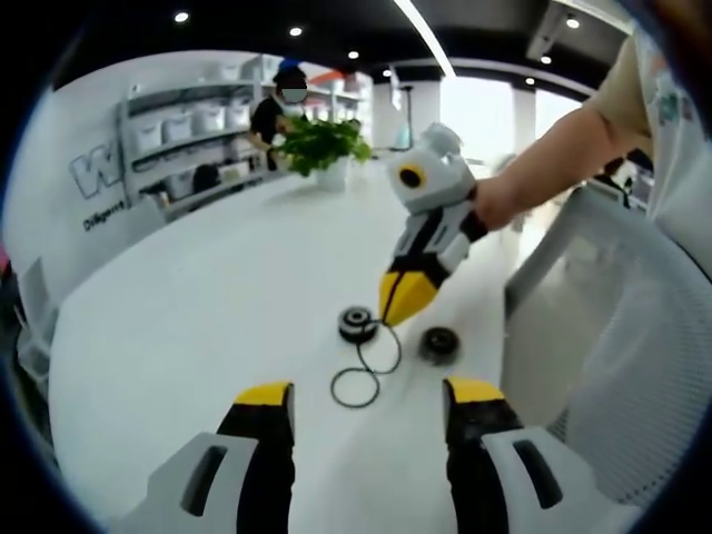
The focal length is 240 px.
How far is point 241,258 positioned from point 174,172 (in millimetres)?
2360

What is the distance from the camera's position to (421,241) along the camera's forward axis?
23.1cm

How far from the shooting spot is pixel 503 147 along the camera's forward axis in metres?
3.851

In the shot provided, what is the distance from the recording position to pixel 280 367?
221mm

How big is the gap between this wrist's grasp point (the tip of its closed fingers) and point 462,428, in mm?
59

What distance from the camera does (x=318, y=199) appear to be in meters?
0.757

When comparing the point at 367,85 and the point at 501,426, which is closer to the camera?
the point at 501,426

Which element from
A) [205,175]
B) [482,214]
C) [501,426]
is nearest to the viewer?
[501,426]

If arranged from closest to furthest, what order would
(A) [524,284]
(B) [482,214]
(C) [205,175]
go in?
1. (B) [482,214]
2. (A) [524,284]
3. (C) [205,175]

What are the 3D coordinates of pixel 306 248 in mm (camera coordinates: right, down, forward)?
(-112, -50, 447)

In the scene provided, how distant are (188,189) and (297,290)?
2.204 meters

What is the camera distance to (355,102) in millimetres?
3520

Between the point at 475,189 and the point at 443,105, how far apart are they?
5.364 metres

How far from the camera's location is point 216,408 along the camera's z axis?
0.563 feet

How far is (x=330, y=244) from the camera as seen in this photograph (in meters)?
0.456

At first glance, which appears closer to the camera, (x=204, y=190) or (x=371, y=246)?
(x=371, y=246)

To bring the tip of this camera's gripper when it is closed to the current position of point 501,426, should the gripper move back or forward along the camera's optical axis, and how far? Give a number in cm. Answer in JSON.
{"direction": "back", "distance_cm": 5.5}

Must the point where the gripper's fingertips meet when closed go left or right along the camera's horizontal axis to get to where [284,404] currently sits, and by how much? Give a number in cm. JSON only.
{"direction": "left", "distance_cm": 3.7}

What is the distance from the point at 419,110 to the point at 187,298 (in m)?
5.531

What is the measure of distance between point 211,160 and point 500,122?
5171mm

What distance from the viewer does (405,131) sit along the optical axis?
1884 millimetres

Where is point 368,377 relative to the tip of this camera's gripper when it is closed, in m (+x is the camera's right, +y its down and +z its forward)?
(0.000, 0.039, 0.095)

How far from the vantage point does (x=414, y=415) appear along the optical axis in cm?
17.4

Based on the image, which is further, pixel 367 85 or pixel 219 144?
pixel 367 85

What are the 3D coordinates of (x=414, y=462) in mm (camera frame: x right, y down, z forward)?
(38, 144, 137)

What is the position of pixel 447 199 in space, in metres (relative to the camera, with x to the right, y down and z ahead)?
(0.080, -0.072, 0.211)

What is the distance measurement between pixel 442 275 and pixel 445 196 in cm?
7.8
